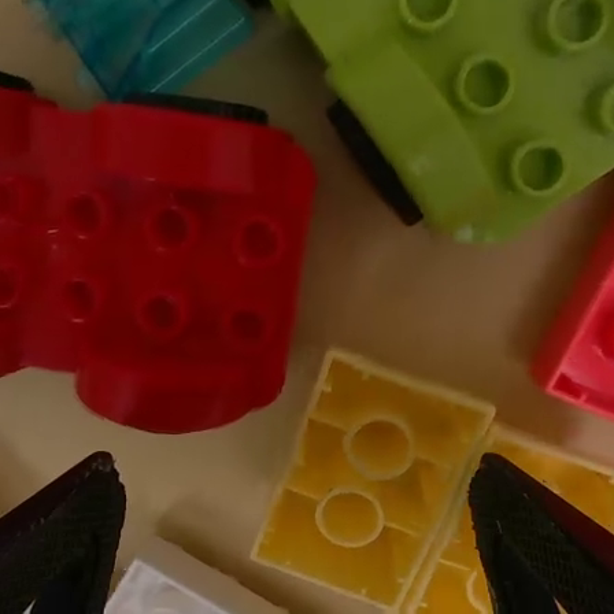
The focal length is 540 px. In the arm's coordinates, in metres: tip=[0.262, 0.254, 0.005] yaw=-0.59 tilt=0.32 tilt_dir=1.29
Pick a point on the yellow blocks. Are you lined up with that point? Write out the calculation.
Yellow blocks: at (369, 484)
Where the gripper would land: (299, 454)
Offset right in the picture ~ 0.014 m
Offset up in the picture ~ -0.005 m
Picture right, in the arm's axes = (cos(yaw), sin(yaw)) = (cos(-0.59), sin(-0.59)) = (0.831, -0.556)
Picture up, in the arm's axes = (-sin(yaw), cos(yaw)) = (0.556, 0.831)
Move = offset right * picture right + offset up * picture up = 0.014 * (0.831, -0.556) + (-0.005) * (0.556, 0.831) = (0.009, -0.012) m
Target = tip + move = (0.262, 0.254) + (0.009, -0.012) = (0.271, 0.242) m
Length of the move = sqrt(0.009**2 + (-0.012)**2) = 0.015 m
Lined up (within 0.02 m)? 0.015 < 0.02, so yes
